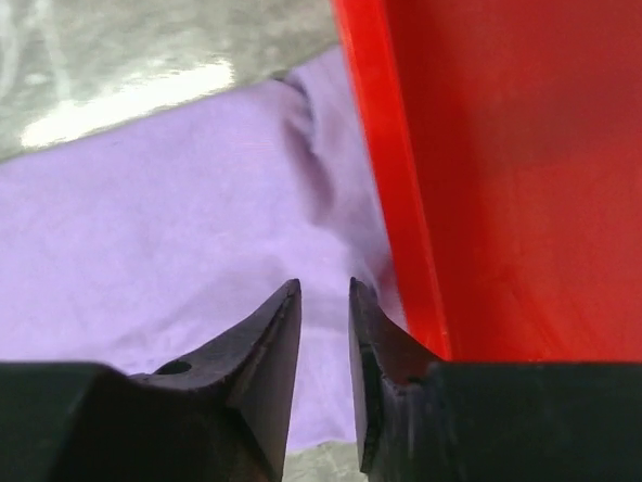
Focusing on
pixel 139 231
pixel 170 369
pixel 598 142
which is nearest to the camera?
pixel 170 369

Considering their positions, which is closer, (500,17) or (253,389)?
(253,389)

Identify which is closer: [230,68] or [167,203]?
[230,68]

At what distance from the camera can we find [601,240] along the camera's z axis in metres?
0.218

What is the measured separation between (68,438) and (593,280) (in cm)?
25.7

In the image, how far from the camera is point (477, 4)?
0.181 metres

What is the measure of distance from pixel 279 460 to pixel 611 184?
203 millimetres

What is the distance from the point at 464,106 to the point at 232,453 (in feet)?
0.591

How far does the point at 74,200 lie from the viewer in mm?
226

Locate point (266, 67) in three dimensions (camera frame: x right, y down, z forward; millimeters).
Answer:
(-25, -80, 197)

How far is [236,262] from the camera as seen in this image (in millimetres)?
234

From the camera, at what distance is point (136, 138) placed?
21.2cm

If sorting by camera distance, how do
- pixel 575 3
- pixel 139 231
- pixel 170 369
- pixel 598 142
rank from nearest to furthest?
pixel 170 369, pixel 575 3, pixel 598 142, pixel 139 231

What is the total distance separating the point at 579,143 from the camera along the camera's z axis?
0.201m

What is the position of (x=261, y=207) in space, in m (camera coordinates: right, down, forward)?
(-0.030, -0.017, 0.222)

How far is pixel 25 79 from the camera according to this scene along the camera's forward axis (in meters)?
0.205

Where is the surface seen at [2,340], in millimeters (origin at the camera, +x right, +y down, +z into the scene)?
(-191, 60, 261)

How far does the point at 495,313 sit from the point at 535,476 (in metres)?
0.224

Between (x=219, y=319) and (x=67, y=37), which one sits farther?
(x=219, y=319)

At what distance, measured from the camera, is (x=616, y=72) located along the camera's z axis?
188 mm

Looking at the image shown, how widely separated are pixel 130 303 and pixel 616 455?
255mm

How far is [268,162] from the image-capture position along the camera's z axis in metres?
0.213

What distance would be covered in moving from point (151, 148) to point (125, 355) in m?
0.130
